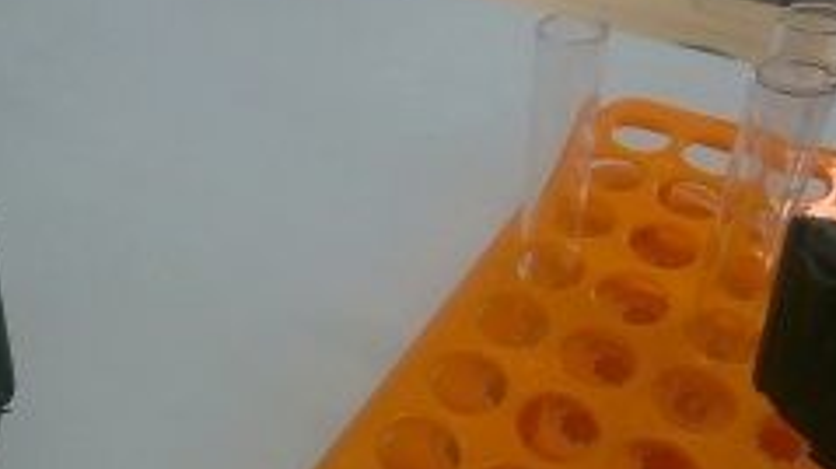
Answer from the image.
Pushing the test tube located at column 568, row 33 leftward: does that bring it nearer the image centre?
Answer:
Yes.
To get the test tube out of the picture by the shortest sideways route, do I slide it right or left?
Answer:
Right.
